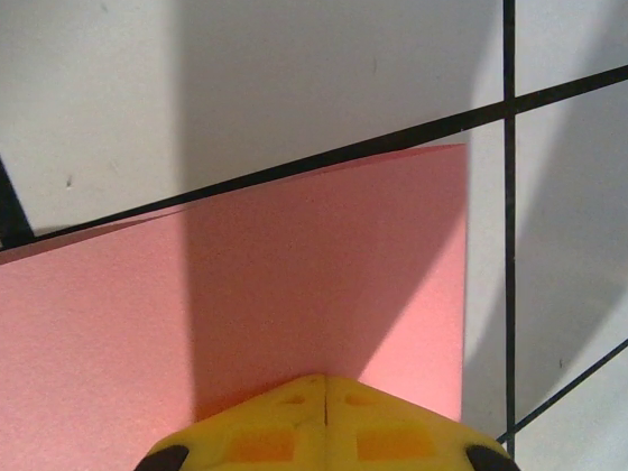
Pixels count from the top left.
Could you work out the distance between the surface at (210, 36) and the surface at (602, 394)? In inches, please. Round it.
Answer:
Roughly 7 inches
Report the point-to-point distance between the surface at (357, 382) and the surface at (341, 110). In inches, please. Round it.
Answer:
Roughly 2 inches
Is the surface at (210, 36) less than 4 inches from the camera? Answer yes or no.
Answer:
Yes
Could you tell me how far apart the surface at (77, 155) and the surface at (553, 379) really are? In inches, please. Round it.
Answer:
Roughly 6 inches
